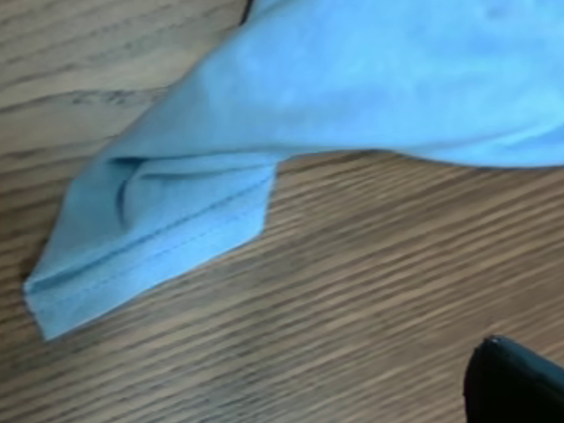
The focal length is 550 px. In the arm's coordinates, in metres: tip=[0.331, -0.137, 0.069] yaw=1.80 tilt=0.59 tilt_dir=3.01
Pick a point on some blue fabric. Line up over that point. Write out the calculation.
Blue fabric: pixel (501, 24)
Going straight down, the gripper lands at: (149, 290)
Gap right in the picture ≈ 0.126 m
Gap up in the picture ≈ 0.094 m
Picture right, in the arm's axes = (cos(yaw), sin(yaw)) = (cos(1.80), sin(1.80)) = (-0.227, 0.974)
Picture up, in the arm's axes = (-sin(yaw), cos(yaw)) = (-0.974, -0.227)
Move = gap right × picture right + gap up × picture up = 0.126 × (-0.227, 0.974) + 0.094 × (-0.974, -0.227) = (-0.120, 0.101) m
New position = tip + move = (0.331, -0.137) + (-0.120, 0.101) = (0.211, -0.036) m
Length of the move = √((-0.120)² + 0.101²) = 0.157 m
Lined up to begin with (within 0.02 m)? 0.157 ≥ 0.02, so no
